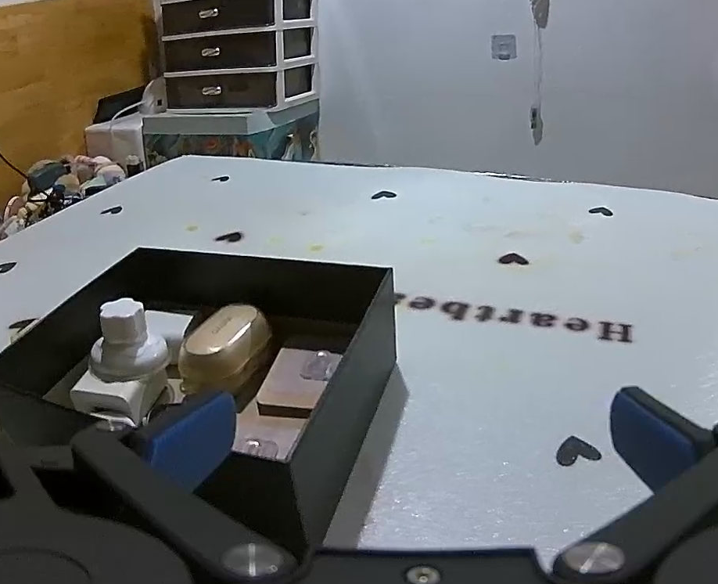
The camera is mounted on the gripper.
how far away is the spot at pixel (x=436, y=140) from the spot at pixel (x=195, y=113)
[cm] 56.5 centimeters
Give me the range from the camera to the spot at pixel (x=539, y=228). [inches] 22.1 inches
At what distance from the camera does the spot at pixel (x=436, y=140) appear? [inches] 51.6 inches
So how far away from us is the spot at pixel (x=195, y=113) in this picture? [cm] 125.8 centimeters
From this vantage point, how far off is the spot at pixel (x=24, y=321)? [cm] 44.9 centimeters
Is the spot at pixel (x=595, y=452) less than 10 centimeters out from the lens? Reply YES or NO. NO
